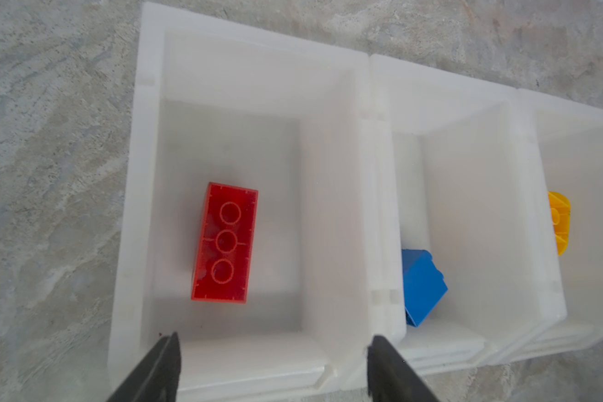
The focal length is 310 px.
Q: Does the red lego at (x=220, y=278) fit in 0.065 m of space side to side? Return a boolean.
A: True
Q: Compute the depth of the red lego at (x=220, y=278) in camera coordinates.
A: 0.183 m.
